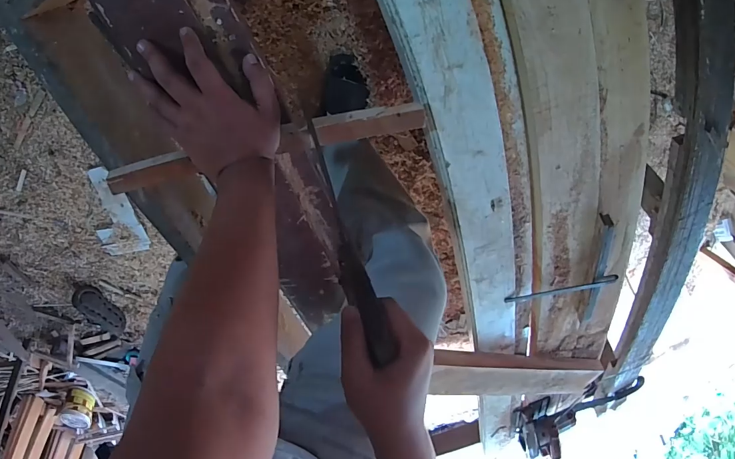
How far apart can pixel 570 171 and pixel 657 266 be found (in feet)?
1.519

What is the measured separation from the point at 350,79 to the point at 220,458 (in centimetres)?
82.0

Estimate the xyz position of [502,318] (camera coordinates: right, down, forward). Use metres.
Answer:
(0.276, 0.169, 0.777)

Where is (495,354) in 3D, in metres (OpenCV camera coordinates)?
(0.286, 0.260, 0.830)

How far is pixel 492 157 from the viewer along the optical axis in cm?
54.1

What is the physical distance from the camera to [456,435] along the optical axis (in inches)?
55.85

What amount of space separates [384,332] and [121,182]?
0.346 metres

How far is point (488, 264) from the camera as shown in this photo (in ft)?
2.215

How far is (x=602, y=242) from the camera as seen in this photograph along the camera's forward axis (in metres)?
0.647

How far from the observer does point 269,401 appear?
0.747 ft

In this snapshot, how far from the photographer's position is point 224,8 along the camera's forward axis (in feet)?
1.176

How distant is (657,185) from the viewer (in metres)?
0.827

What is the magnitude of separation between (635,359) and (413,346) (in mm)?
1127

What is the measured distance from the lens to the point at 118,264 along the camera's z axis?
1.242m

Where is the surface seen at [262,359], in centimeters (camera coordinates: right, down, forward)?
(-6.3, 8.0, 23.6)

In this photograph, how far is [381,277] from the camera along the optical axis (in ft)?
1.903
